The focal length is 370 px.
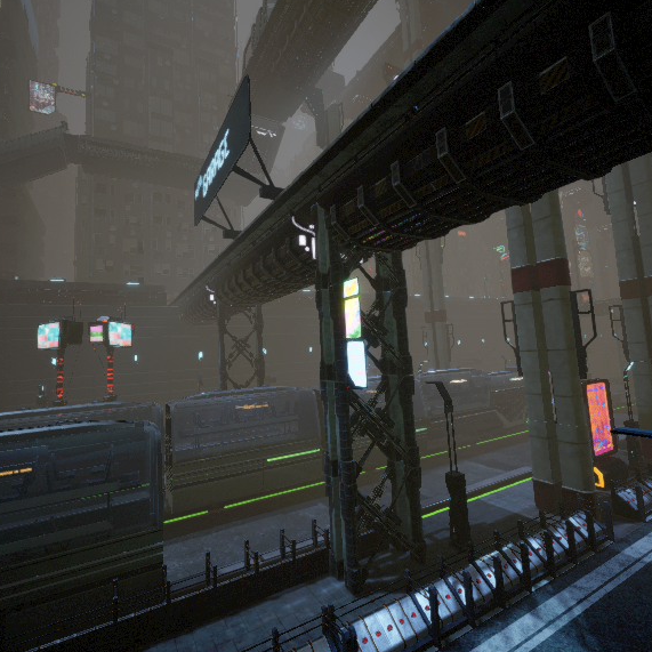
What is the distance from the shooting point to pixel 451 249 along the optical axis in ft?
235

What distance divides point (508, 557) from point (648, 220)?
20491mm

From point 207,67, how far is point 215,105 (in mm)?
5330

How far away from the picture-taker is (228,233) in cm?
1545

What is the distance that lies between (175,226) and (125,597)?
4306 cm

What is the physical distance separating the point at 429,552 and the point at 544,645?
4304 millimetres

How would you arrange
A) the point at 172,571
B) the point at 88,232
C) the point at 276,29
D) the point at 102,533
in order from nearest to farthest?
the point at 102,533, the point at 172,571, the point at 276,29, the point at 88,232

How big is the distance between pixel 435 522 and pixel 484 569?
4.30m

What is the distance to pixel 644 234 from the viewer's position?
2118 centimetres

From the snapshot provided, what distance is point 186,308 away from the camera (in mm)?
31802

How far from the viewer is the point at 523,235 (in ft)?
52.6

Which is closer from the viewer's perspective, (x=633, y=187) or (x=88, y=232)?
(x=633, y=187)

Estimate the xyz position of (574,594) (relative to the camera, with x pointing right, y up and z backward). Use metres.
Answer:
(6.84, -7.37, -10.61)

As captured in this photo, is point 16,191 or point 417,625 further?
point 16,191

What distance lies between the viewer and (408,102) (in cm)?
758

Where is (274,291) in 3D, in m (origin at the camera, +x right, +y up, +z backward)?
(-2.65, 1.78, -18.50)

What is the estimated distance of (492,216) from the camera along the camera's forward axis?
7787 cm

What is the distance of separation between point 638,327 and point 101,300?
39070 millimetres

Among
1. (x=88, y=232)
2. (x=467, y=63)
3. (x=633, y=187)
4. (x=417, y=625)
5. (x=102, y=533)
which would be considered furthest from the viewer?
(x=88, y=232)

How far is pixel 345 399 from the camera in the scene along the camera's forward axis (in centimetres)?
1108

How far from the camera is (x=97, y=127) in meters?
40.5

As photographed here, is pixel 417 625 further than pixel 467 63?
Yes

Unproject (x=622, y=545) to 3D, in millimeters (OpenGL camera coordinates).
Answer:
(9975, -7359, -12969)
